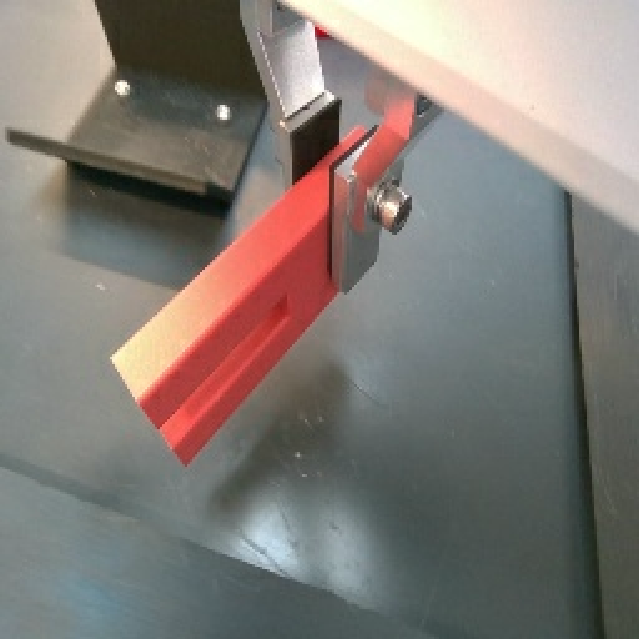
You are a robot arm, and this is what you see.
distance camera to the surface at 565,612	16 centimeters
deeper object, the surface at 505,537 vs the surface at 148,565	the surface at 505,537
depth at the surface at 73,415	19 centimeters
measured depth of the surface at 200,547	16 centimeters
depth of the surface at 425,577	17 centimeters
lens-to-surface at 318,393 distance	20 centimeters
